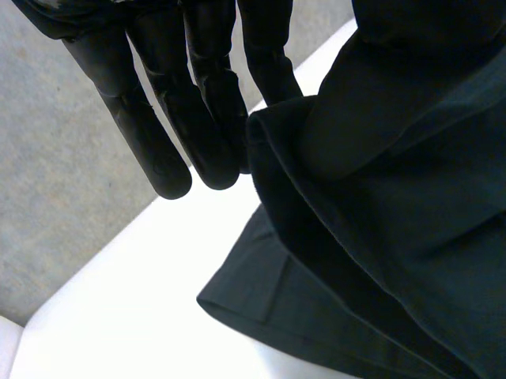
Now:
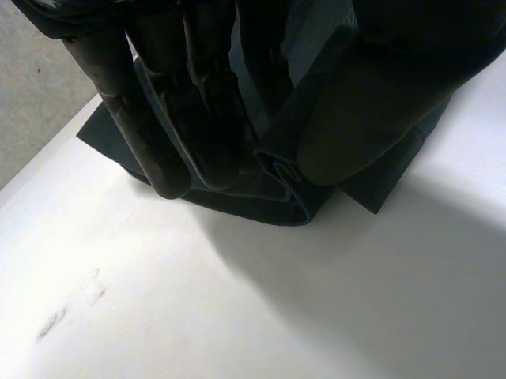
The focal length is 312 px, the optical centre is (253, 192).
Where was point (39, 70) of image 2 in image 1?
[110, 185]
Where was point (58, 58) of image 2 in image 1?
[126, 174]
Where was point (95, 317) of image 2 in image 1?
out of view
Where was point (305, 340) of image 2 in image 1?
out of view
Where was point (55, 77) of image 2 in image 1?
[121, 190]
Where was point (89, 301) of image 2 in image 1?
out of view
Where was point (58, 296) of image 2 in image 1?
out of view
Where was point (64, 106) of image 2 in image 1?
[125, 213]
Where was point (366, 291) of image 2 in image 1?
out of view
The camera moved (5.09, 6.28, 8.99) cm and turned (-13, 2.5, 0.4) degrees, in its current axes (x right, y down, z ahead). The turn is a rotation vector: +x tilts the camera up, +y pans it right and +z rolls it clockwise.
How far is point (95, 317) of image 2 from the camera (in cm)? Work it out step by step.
Same point in image 1: out of view, so can't triangulate
Depth ≈ 26.8 cm
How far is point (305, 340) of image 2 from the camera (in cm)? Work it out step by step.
Same point in image 1: out of view, so can't triangulate
Depth ≈ 18.9 cm
